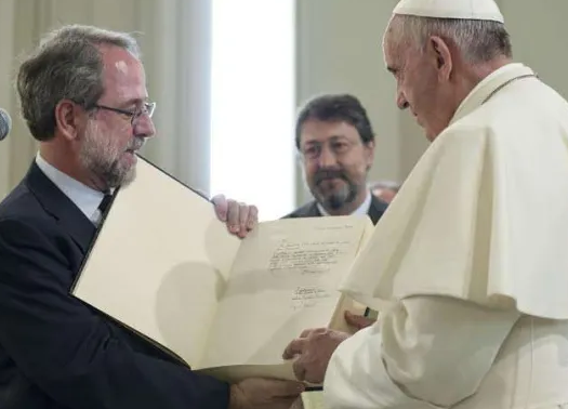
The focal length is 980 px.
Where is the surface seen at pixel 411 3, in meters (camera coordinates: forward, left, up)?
(2.43, -0.32, 0.50)

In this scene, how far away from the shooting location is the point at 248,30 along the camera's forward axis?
5608mm

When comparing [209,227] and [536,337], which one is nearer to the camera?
[536,337]

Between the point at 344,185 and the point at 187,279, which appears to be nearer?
the point at 187,279

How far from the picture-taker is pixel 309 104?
4.63 m

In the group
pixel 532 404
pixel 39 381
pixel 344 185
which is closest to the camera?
pixel 532 404

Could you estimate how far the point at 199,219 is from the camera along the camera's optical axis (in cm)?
290

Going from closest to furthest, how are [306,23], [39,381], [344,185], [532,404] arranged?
[532,404] → [39,381] → [344,185] → [306,23]

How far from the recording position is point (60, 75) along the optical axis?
2929 millimetres

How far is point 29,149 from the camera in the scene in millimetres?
5002

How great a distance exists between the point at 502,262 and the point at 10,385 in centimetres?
142

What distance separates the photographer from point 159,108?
16.9 ft

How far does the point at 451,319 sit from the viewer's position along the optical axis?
2.01 metres

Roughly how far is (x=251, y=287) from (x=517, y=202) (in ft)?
3.00

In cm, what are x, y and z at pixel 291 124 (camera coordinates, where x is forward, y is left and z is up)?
(559, -4, 45)

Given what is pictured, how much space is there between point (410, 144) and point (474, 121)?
3450 mm

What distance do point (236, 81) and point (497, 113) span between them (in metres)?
3.52

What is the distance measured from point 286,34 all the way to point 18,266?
3.36 metres

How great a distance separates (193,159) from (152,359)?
2.62 m

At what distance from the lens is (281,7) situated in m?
5.69

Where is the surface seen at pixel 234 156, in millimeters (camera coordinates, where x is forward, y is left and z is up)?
(5480, 278, 270)

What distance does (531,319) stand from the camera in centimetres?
210

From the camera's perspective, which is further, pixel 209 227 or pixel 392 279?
pixel 209 227
